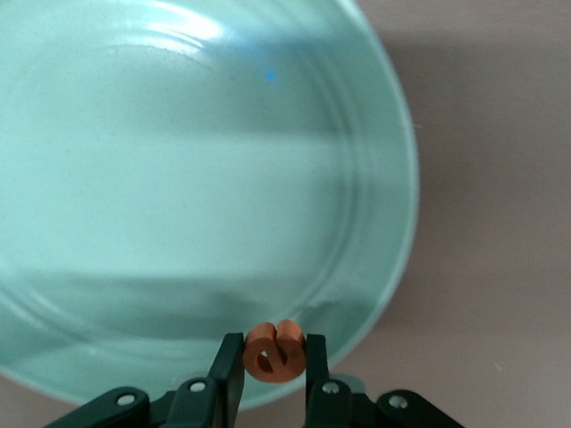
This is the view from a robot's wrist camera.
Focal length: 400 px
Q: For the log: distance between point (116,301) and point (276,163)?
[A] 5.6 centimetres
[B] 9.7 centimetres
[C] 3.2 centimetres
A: [B]
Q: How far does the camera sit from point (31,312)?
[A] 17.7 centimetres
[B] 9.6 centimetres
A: [A]
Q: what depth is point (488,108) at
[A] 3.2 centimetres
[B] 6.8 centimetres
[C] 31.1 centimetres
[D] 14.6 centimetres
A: [D]
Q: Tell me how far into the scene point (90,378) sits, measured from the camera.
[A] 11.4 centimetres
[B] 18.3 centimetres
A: [B]
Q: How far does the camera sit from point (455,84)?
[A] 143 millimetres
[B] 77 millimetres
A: [A]
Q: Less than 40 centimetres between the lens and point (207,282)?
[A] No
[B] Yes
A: [B]
